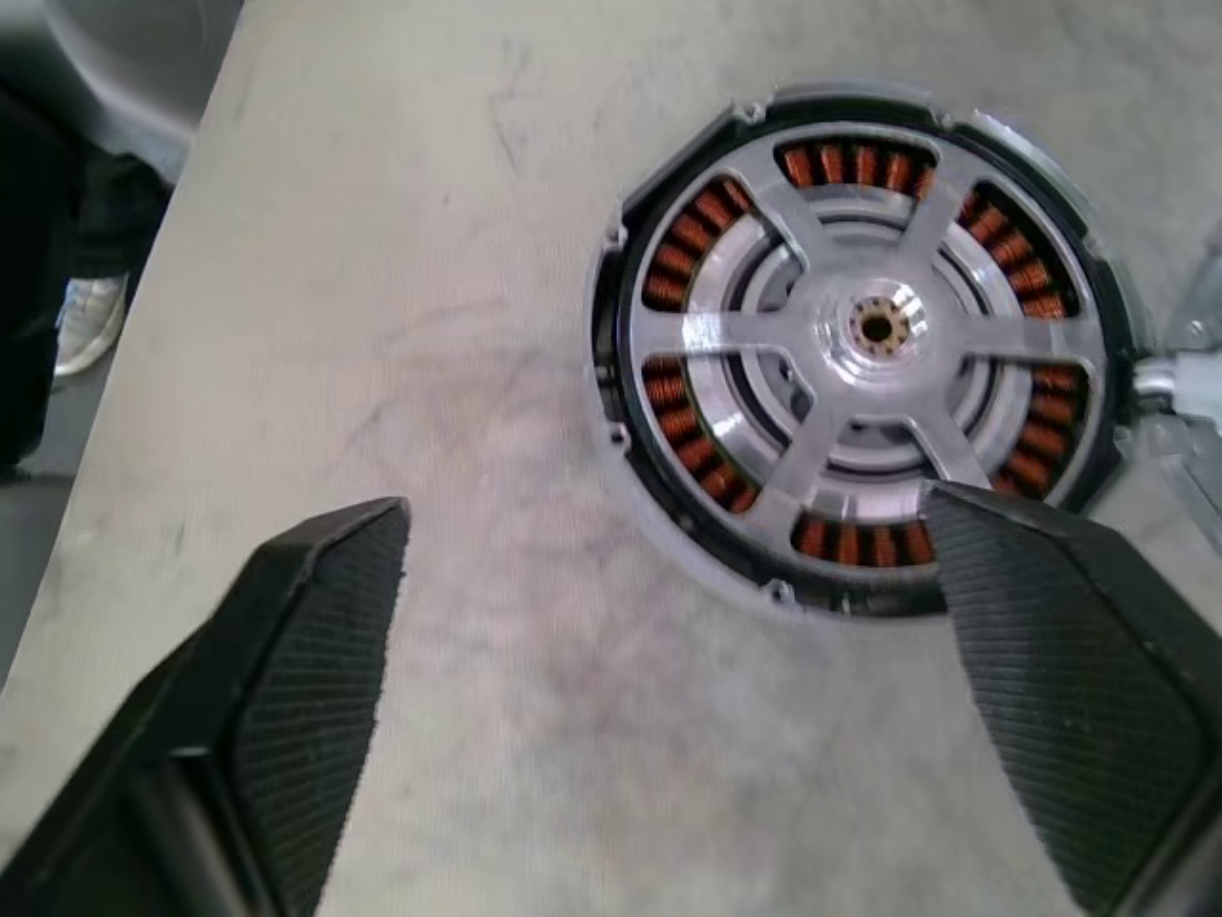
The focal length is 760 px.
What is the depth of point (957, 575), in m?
0.093
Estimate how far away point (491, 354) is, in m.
0.159
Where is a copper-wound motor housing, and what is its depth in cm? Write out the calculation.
Location: (860, 300)
Edges: (592, 350), (1131, 350)
Apparent span = 1131 - 592 = 539 px
True span ≈ 8.9 cm
Distance from the camera = focal length * true span / apparent span = 760 * 8.9 / 539 = 12.5 cm
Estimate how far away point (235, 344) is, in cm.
15.8
